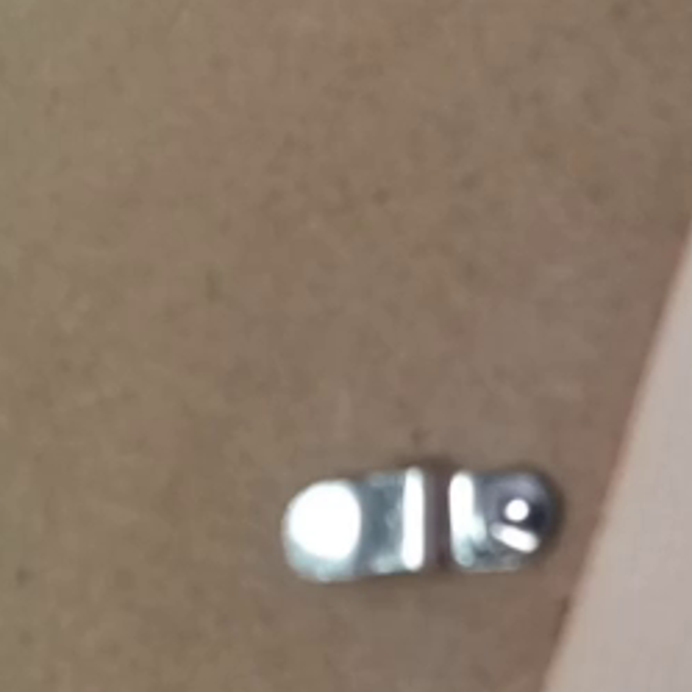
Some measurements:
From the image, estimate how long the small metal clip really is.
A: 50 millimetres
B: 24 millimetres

B

